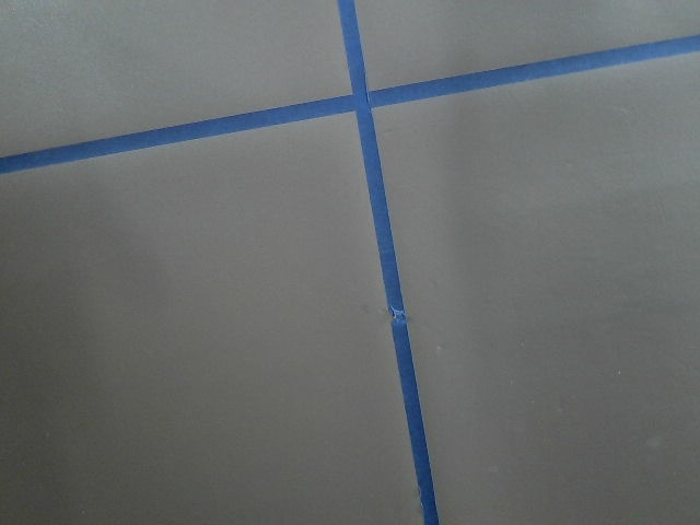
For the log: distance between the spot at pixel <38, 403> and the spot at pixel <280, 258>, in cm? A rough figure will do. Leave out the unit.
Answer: 18
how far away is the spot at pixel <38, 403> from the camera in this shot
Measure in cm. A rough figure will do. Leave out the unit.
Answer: 33
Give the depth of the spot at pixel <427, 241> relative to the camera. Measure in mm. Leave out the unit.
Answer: 316
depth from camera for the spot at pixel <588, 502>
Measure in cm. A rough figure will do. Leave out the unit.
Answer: 33
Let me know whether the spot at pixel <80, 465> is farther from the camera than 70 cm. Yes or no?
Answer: no
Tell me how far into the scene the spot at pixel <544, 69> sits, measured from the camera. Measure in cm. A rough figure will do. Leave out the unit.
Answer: 31
